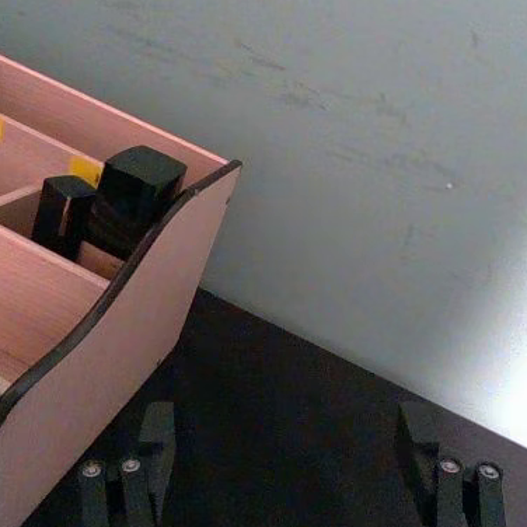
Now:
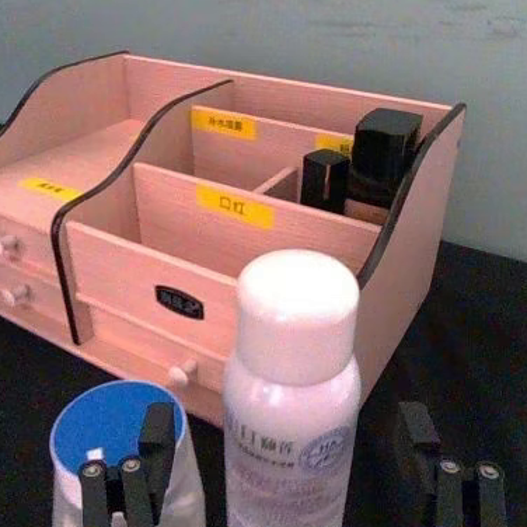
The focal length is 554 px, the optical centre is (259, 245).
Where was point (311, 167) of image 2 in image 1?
[50, 195]
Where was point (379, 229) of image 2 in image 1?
[106, 285]
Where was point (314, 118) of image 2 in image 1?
[83, 134]
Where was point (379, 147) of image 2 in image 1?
[129, 192]
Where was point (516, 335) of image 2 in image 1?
[249, 407]
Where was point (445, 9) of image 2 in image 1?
[247, 59]
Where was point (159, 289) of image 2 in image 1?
out of view
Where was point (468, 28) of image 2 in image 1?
[266, 85]
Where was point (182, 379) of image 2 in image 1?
out of view
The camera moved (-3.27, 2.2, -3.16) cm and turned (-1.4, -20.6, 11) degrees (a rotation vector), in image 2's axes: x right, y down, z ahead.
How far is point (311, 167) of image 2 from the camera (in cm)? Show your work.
Match in image 1: (50, 195)
Lens distortion: small
Corrected for the turn = (50, 195) rotated by (1.4, 20.6, -11) degrees = (251, 205)
Parallax in x = 251 - 311 = -60 px
Pixels from centre = 251 - 259 = -8 px
Depth = (focal length * move right - pixels from centre * move ahead) / parallax = (554 * (-3.27) - (-8) * (-3.16)) / (-60) = (-1811.58 - 25.28) / (-60) = -1836.86 / (-60) = 30.6 cm
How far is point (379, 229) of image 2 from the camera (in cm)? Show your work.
Match in image 1: (106, 285)
Lens distortion: small
Corrected for the turn = (106, 285) rotated by (1.4, 20.6, -11) degrees = (317, 279)
Parallax in x = 317 - 379 = -62 px
Pixels from centre = 317 - 259 = 58 px
Depth = (focal length * move right - pixels from centre * move ahead) / parallax = (554 * (-3.27) - 58 * (-3.16)) / (-62) = (-1811.58 - (-183.28)) / (-62) = -1628.3 / (-62) = 26.3 cm
